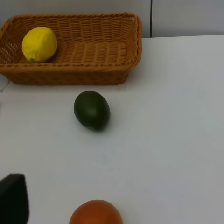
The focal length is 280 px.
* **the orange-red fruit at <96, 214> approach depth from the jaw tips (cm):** 16.5
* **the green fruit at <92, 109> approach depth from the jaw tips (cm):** 32.8
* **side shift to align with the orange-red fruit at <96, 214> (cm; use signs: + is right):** -3.7
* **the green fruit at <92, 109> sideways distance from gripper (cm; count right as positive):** -5.6
